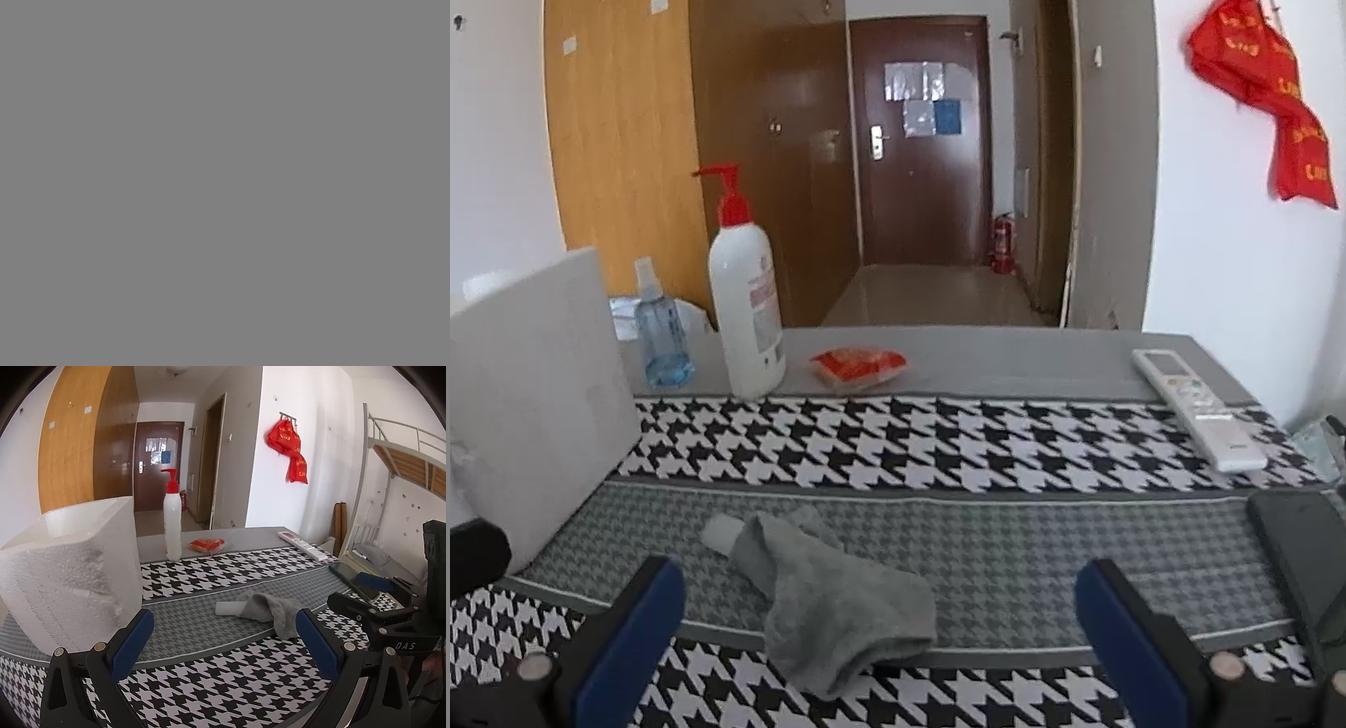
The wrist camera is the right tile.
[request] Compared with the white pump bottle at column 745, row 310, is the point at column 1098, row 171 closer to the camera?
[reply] No
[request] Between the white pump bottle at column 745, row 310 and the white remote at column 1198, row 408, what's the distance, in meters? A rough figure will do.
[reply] Approx. 0.37m
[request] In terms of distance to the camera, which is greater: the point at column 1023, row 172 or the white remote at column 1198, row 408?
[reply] The point at column 1023, row 172
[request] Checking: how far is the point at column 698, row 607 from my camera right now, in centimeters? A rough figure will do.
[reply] Approx. 22cm
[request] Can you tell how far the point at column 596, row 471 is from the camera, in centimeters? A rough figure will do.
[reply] Approx. 30cm
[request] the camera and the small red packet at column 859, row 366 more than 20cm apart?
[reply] Yes
